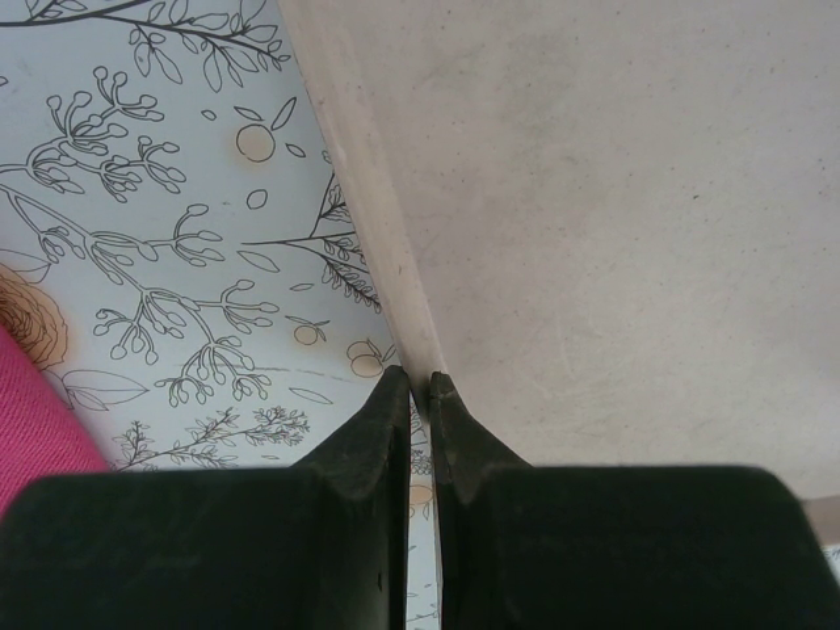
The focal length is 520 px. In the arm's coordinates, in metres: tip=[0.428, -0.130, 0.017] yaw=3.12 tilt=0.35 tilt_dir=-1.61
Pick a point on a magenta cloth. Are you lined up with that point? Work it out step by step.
Magenta cloth: at (45, 440)
Going straight down, the gripper lands at: (419, 367)
Offset right in the picture: about -0.114 m
Offset up in the picture: about -0.017 m
Picture right, in the arm's axes = (cos(yaw), sin(yaw)) = (cos(3.12), sin(3.12)) = (-1.000, 0.022)
Picture up, in the arm's axes = (-sin(yaw), cos(yaw)) = (-0.022, -1.000)
Move = offset right * picture right + offset up * picture up = -0.114 * (-1.000, 0.022) + (-0.017) * (-0.022, -1.000) = (0.114, 0.014) m
Target = tip + move = (0.428, -0.130) + (0.114, 0.014) = (0.542, -0.116) m
Length of the move = sqrt(0.114^2 + 0.014^2) = 0.115 m
Lined up (within 0.02 m)? 0.115 >= 0.02, so no
